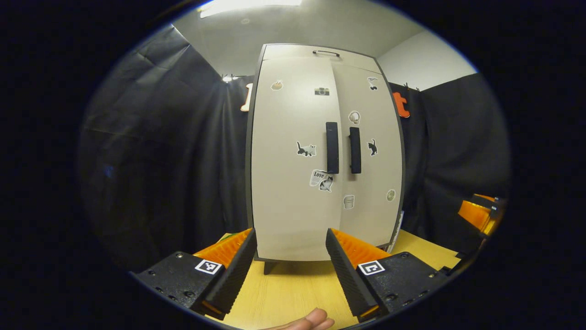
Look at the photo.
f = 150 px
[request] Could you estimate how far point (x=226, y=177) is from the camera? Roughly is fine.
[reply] Its depth is about 100 centimetres.
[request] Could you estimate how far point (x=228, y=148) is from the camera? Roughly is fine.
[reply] Its depth is about 102 centimetres.
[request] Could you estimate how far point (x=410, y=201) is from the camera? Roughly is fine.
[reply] Its depth is about 82 centimetres.
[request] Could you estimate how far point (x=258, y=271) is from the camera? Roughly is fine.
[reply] Its depth is about 44 centimetres.
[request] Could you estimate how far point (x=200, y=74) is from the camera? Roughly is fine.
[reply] Its depth is about 58 centimetres.
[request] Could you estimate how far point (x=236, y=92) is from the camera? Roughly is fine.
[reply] Its depth is about 102 centimetres.
